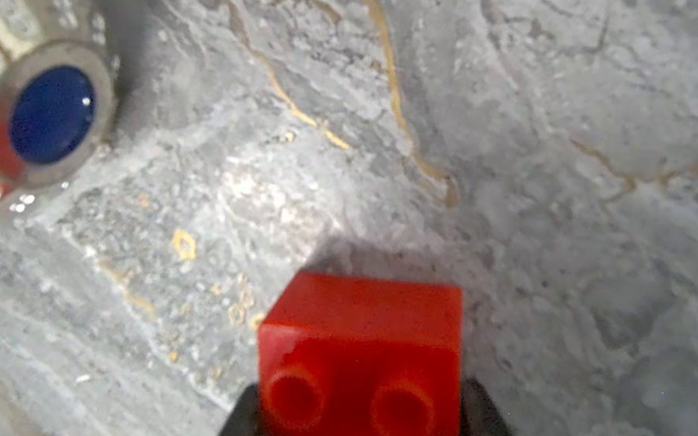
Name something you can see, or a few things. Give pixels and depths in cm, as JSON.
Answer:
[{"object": "gripped red brick", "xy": [357, 332], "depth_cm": 8.3}]

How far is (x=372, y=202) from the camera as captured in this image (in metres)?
0.092

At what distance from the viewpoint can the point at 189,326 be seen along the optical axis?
11.1cm

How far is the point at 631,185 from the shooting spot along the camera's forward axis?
83mm

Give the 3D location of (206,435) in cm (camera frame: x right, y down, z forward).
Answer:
(-2.9, 4.0, 11.8)

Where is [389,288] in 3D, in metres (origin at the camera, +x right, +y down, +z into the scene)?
(0.007, 0.010, 0.093)

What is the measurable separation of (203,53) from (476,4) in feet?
0.156

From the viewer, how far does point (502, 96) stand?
83 millimetres

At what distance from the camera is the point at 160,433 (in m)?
0.121

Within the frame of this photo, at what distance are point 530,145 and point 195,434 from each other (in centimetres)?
8.7

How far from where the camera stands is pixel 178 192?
0.331 ft

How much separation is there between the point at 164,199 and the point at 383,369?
0.168ft

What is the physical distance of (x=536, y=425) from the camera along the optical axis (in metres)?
0.098

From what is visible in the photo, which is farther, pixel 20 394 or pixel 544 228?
pixel 20 394

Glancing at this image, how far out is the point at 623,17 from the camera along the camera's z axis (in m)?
0.076

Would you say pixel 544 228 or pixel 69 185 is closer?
pixel 544 228

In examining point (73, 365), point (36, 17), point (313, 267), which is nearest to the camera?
point (36, 17)

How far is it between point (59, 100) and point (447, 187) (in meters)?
0.065
